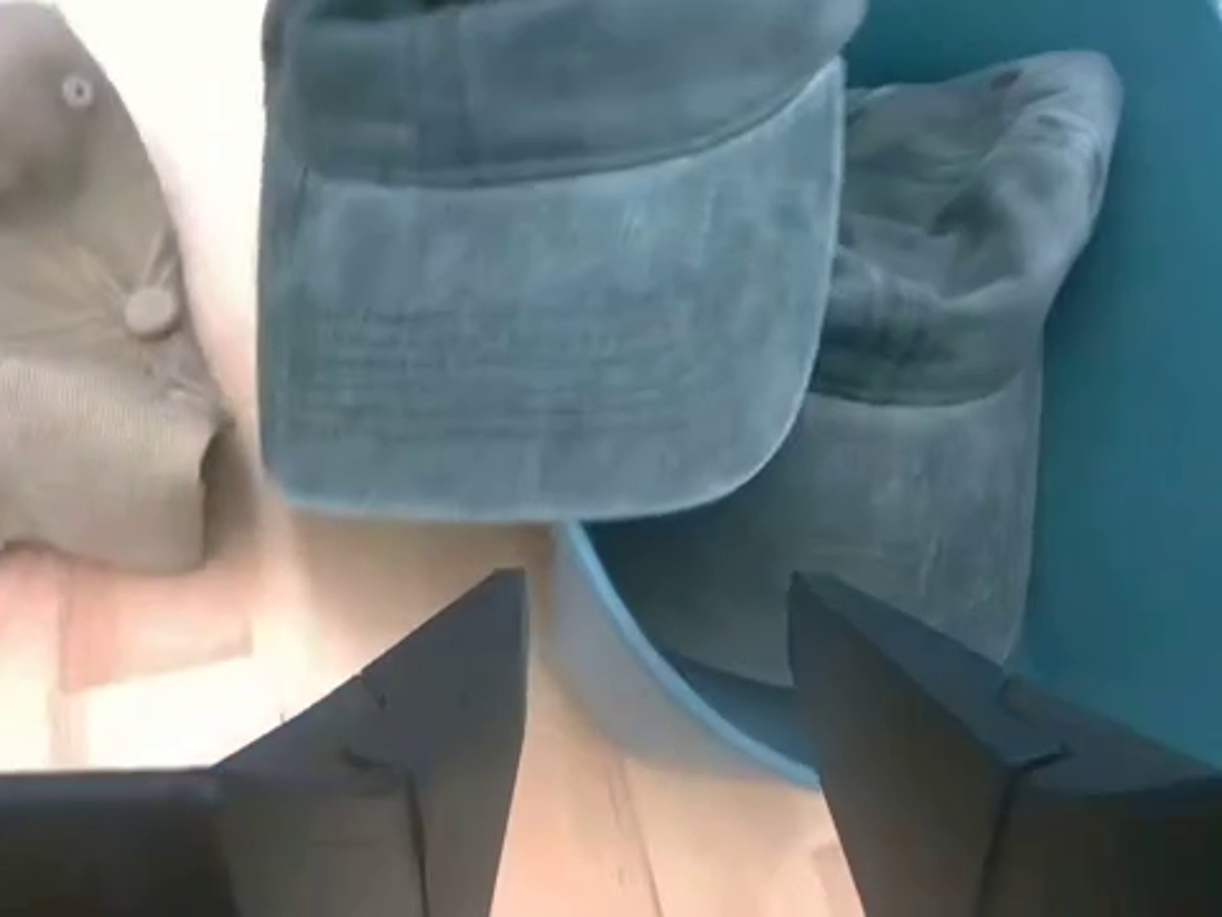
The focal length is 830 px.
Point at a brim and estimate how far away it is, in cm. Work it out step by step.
Position in the image: (540, 334)
Opposite edges: (541, 181), (584, 517)
Size in the image = √((584 - 541)² + (517 - 181)²) = 339 px
Actual size ≈ 6.4 cm
Depth = focal length · actual size / size in the image = 830 · 6.4 / 339 = 15.7 cm
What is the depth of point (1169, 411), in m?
0.209
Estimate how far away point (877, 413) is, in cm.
20.3
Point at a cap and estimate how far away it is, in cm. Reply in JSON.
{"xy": [553, 161], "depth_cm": 15.5}
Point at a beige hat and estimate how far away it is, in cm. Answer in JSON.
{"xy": [3, 416], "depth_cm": 17.4}
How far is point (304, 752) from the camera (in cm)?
5.9
